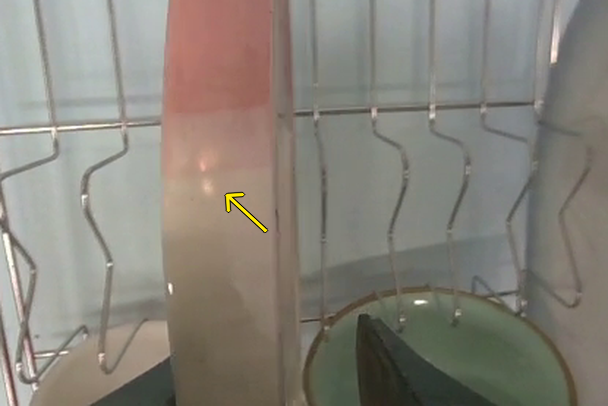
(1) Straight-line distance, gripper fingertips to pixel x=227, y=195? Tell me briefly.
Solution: Estimated at 7.9 centimetres.
